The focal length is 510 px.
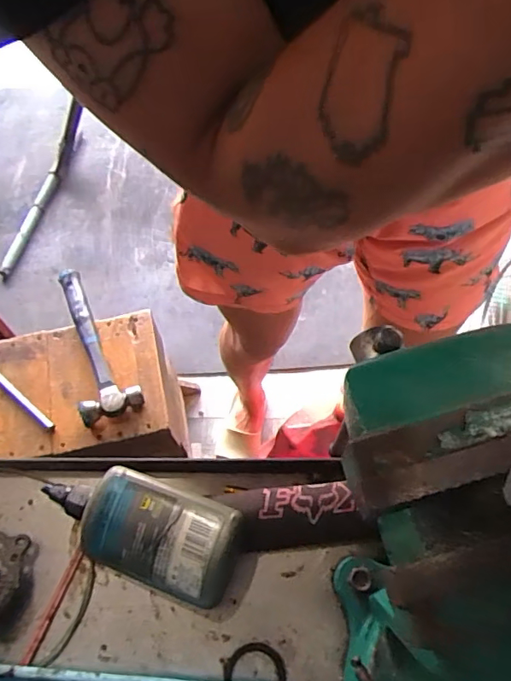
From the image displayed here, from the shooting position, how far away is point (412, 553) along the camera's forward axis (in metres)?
0.305

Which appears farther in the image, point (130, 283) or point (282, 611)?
point (130, 283)

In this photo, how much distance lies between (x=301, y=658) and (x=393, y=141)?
31.0cm

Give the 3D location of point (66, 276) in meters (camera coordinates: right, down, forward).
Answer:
(-0.384, -0.131, 1.034)

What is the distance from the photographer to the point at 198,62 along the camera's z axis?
0.186 m

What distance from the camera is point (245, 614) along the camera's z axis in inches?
13.09

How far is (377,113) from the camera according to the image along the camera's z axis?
14.5 cm

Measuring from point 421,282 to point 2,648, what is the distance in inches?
20.92

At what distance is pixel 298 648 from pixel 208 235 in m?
0.404

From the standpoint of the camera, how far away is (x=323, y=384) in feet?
4.547

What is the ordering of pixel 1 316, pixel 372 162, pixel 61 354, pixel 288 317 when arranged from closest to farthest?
pixel 372 162 → pixel 288 317 → pixel 61 354 → pixel 1 316

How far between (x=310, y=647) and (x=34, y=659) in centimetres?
17.3

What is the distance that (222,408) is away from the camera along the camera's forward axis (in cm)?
136.5

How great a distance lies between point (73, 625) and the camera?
331mm

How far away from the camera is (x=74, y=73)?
0.632 ft

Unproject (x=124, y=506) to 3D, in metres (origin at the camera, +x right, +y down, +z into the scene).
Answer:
(-0.085, 0.108, 0.331)

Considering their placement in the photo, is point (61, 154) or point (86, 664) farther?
point (61, 154)

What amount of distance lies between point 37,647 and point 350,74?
14.31 inches

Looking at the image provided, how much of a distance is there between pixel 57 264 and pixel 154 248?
310mm

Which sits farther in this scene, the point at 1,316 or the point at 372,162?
the point at 1,316

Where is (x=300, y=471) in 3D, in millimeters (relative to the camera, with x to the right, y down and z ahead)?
(33, 98, 379)

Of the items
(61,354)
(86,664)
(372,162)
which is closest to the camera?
(372,162)

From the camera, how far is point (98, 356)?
93.8cm
